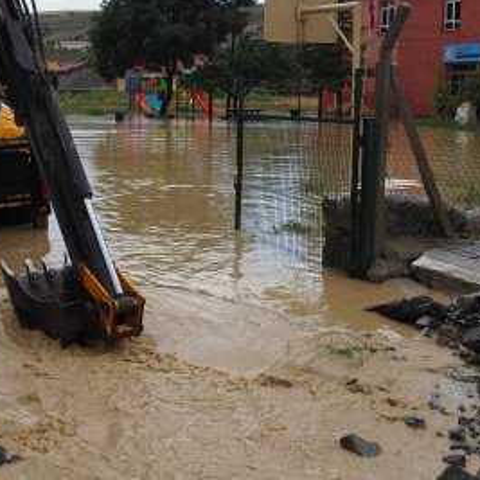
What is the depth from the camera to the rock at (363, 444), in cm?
454.3
